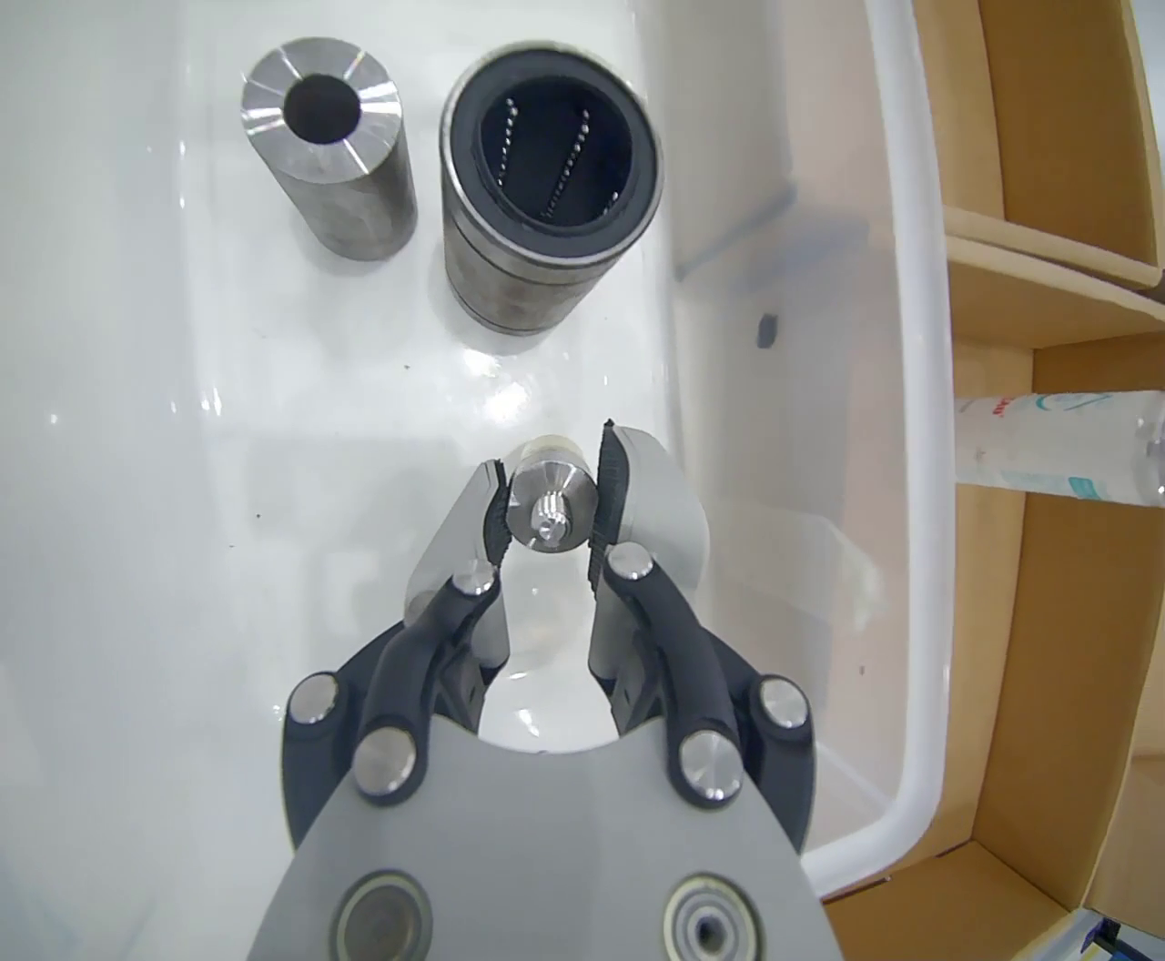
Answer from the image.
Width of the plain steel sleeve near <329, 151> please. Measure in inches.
around 1.5 in
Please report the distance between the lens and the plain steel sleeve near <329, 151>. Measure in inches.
around 4.0 in
